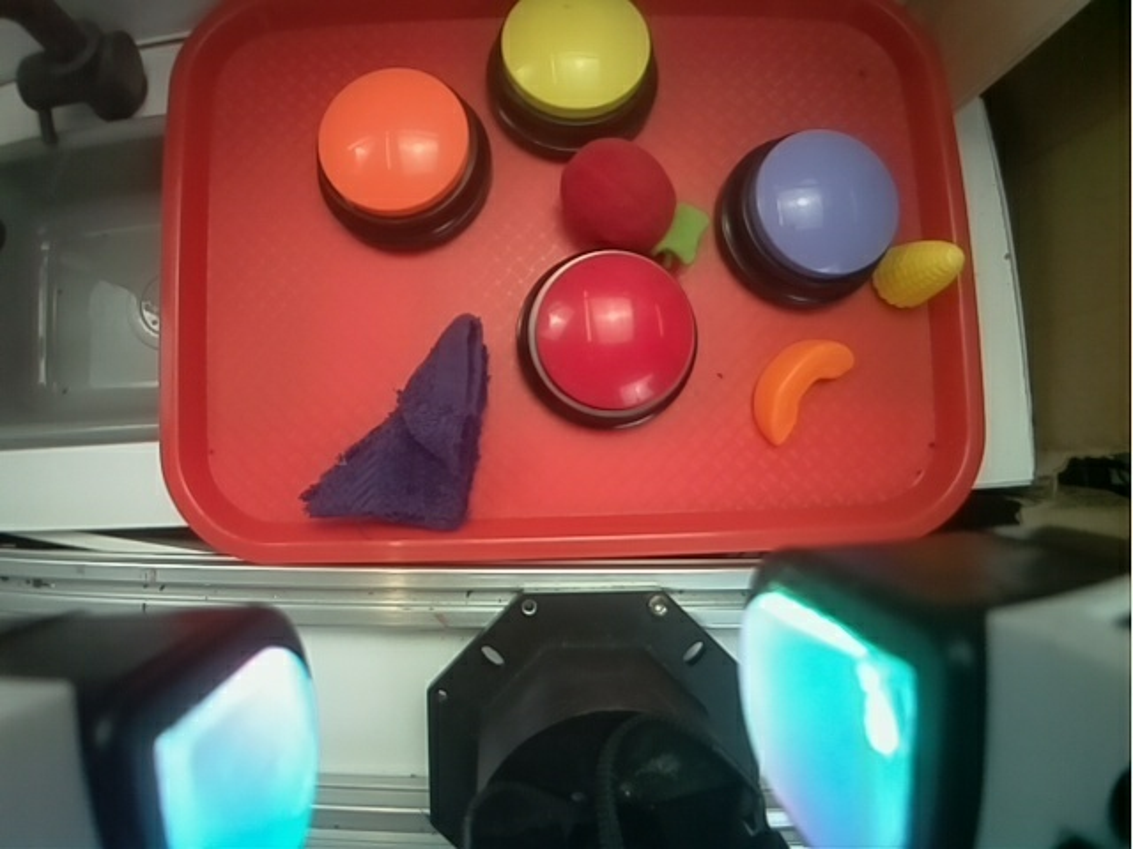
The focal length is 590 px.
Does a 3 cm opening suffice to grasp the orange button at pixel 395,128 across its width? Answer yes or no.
no
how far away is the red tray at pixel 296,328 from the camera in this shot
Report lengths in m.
0.291 m from the camera.
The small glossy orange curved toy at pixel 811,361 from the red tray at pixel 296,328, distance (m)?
Looks like 0.254 m.
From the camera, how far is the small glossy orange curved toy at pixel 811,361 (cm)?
27.8 cm or so.
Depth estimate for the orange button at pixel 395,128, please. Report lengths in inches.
It's roughly 10.2 in from the lens.
